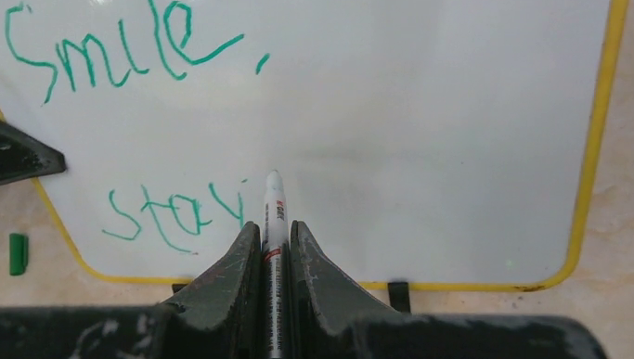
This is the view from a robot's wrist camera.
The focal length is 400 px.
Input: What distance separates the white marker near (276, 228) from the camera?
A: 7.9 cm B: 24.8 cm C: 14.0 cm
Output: C
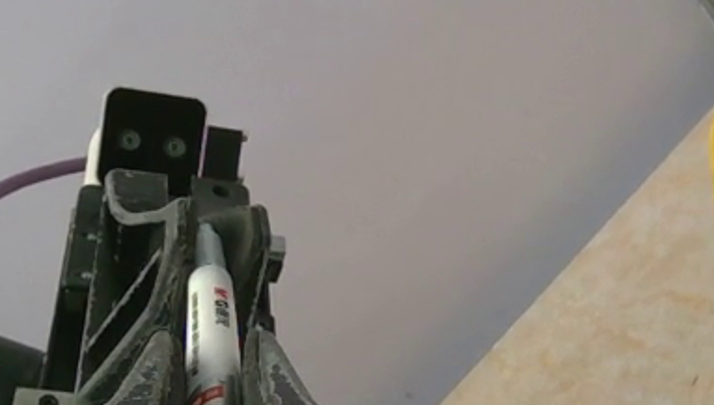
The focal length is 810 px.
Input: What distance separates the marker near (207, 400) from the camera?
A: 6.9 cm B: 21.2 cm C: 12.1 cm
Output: C
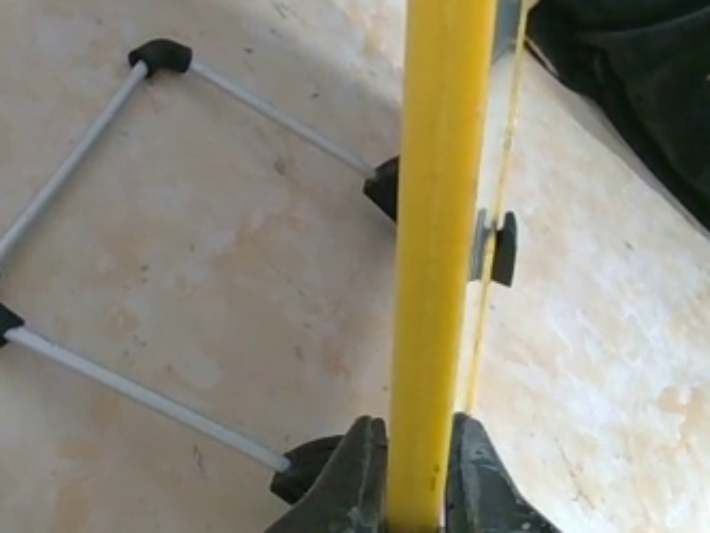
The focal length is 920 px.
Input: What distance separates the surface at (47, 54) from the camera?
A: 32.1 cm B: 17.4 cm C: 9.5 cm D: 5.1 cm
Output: A
